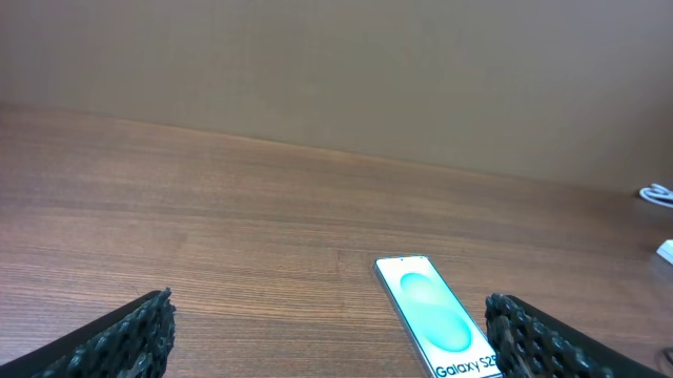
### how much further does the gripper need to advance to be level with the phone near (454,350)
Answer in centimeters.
Approx. 13.1 cm.

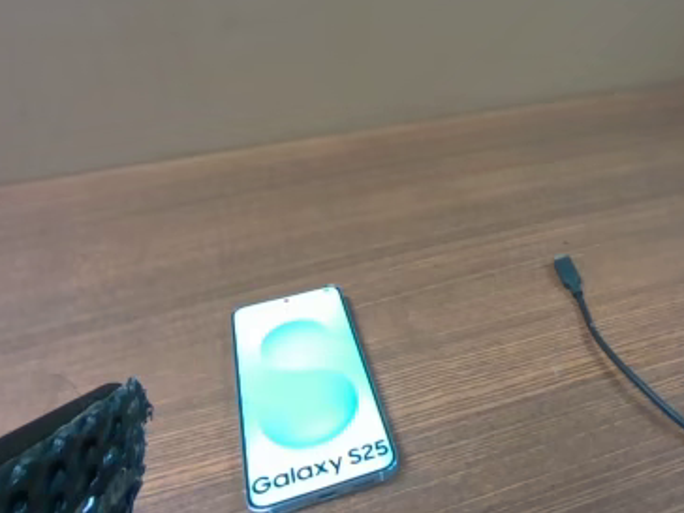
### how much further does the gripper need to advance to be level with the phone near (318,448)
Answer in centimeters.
Approx. 13.8 cm.

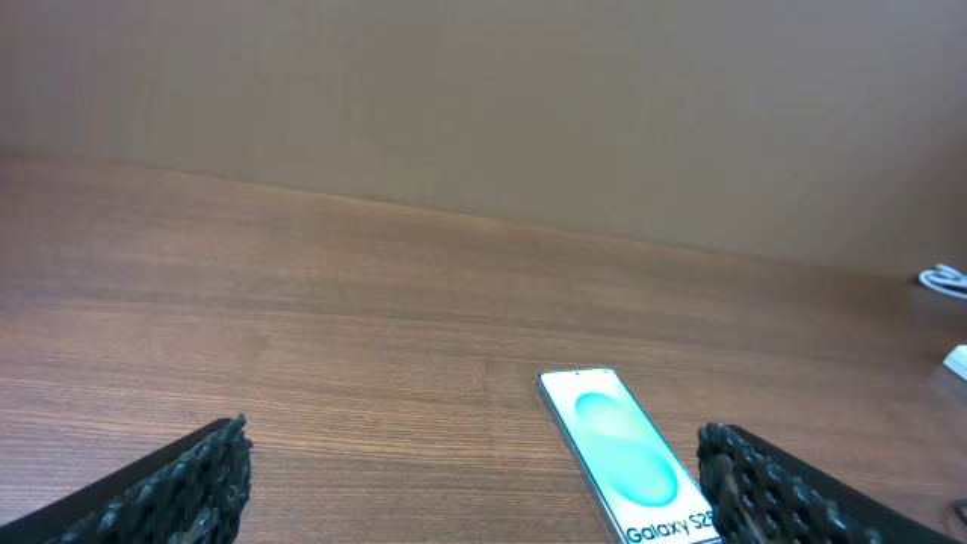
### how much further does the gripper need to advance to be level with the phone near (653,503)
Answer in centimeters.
Approx. 13.1 cm.

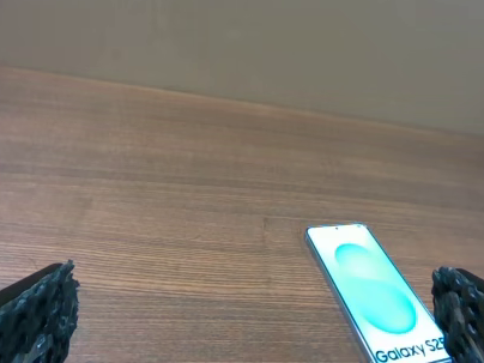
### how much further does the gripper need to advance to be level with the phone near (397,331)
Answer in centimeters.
Approx. 13.1 cm.

